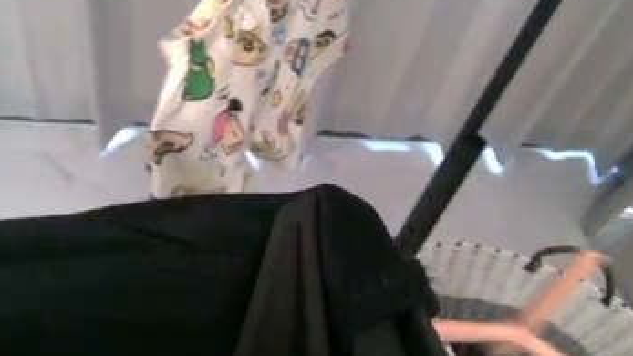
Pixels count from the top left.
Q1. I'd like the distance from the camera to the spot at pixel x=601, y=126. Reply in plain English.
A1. 1.91 metres.

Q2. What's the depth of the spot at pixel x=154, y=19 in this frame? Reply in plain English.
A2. Its depth is about 1.38 metres.

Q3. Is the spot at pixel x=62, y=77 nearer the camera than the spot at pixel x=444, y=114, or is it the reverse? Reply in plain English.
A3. The closer one is the spot at pixel x=62, y=77.

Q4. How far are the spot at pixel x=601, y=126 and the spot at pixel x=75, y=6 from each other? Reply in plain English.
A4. They're about 1.55 metres apart.

